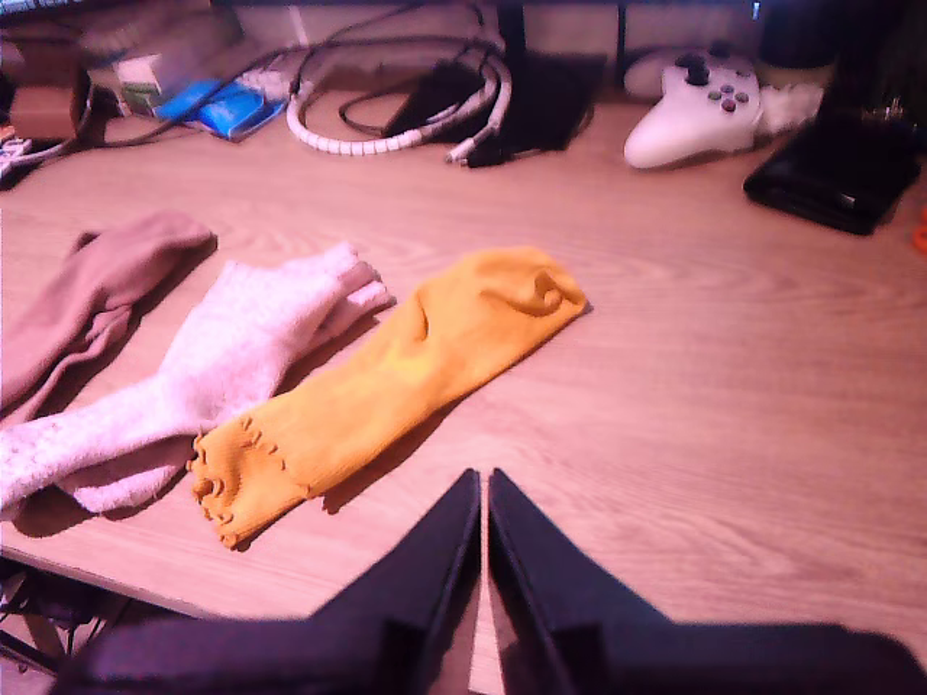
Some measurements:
How far is the orange socks at (407, 369) from where the picture was taken? Measure in mm.
=> 389
how long is the thing, the orange socks at (407, 369)
Measure in mm.
=> 251
What is the Euclidean distance between the white game controller at (695, 109) and the black box at (833, 165)? Measure in mm.
=> 109
